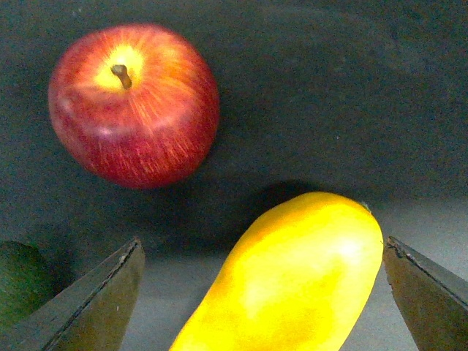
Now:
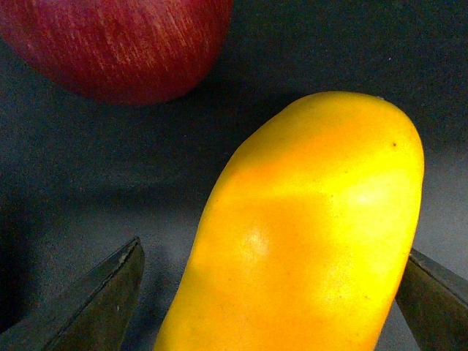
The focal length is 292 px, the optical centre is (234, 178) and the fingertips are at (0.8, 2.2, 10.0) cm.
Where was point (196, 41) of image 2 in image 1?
[194, 152]
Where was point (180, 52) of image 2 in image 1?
[184, 160]
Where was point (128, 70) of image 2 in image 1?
[152, 174]
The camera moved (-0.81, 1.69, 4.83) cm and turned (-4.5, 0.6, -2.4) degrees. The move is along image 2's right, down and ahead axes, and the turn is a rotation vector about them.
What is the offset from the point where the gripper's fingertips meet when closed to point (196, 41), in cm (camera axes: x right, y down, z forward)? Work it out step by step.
Same point in image 1: (194, 152)
Lens distortion: small
With the camera's turn undone = (194, 152) rotated by (4.5, -0.6, 2.4) degrees = (192, 127)
Parallax in y = 127 − 41 = 86 px
Pixels from centre = 127 − 178 = -51 px
Depth = (focal length × move down − pixels from centre × move ahead) ÷ parallax = (292 × 1.69 − (-51) × 4.83) ÷ 86 = (493.48 − (-246.33)) ÷ 86 = 739.81 ÷ 86 = 8.6 cm
Right of the camera = (x − centre x) × depth ÷ focal length = (196 − 234) × 8.6 ÷ 292 = -1.1 cm
Down from the camera = (y − centre y) × depth ÷ focal length = (41 − 178) × 8.6 ÷ 292 = -4.0 cm
From the fingertips = (right, down, depth) − fingertips = (-1.1, -4.0, 8.6) − (0.8, 2.2, 10.0) = (-1.9, -6.2, -1.4) cm
Would closing now pinch that exact spot? no
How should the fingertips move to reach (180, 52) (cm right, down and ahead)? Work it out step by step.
Same point in image 1: (184, 160)
Lens distortion: small
With the camera's turn undone = (184, 160) rotated by (4.5, -0.6, 2.4) degrees = (182, 135)
Parallax in y = 135 − 52 = 83 px
Pixels from centre = 135 − 178 = -43 px
Depth = (focal length × move down − pixels from centre × move ahead) ÷ parallax = (292 × 1.69 − (-43) × 4.83) ÷ 83 = (493.48 − (-207.69)) ÷ 83 = 701.17 ÷ 83 = 8.4 cm
Right of the camera = (x − centre x) × depth ÷ focal length = (180 − 234) × 8.4 ÷ 292 = -1.6 cm
Down from the camera = (y − centre y) × depth ÷ focal length = (52 − 178) × 8.4 ÷ 292 = -3.6 cm
From the fingertips = (right, down, depth) − fingertips = (-1.6, -3.6, 8.4) − (0.8, 2.2, 10.0) = (-2.4, -5.8, -1.6) cm
Would closing now pinch that exact spot? no
